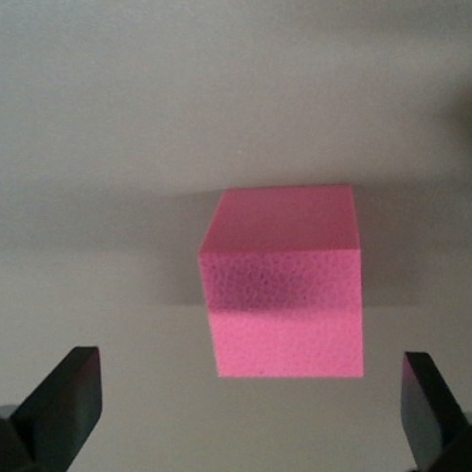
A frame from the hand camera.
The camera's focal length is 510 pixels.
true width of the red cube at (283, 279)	6 centimetres
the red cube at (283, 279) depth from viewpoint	19 centimetres
